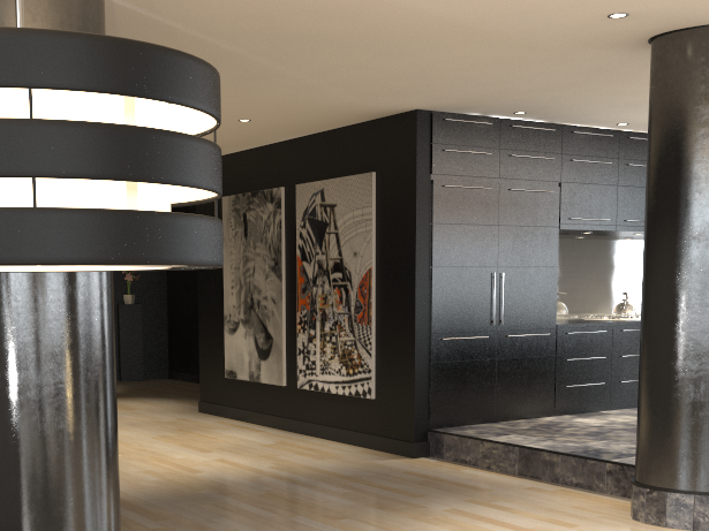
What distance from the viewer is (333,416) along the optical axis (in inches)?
356

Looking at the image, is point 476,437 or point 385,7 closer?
point 385,7

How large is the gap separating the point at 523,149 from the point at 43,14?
569 cm

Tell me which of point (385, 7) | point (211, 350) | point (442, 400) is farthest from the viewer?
point (211, 350)

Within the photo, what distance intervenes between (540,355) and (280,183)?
9.51ft

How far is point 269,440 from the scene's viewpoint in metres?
9.07

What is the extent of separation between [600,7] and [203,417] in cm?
665

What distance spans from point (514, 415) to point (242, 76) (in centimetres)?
381

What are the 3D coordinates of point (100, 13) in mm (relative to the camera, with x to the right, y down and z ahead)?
(-955, -938, 3943)

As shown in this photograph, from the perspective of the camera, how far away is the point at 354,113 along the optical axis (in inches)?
329

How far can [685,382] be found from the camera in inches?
228

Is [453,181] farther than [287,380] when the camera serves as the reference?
No

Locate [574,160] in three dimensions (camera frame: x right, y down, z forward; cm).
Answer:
(187, -87, 915)

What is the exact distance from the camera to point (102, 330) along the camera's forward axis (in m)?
3.85

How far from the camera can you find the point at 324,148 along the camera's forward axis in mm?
9206

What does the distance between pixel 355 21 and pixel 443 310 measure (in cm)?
330

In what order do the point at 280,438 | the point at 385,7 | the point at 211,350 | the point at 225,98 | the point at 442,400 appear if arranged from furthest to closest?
the point at 211,350 → the point at 280,438 → the point at 442,400 → the point at 225,98 → the point at 385,7

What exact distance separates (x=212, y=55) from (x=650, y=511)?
12.1 ft

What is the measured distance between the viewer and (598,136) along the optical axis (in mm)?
9365

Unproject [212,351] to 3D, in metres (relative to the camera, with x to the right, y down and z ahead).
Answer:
(-1.53, 0.92, 10.91)

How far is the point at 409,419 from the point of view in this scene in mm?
8191

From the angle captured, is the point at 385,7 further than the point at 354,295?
No

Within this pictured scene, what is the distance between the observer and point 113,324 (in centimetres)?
396
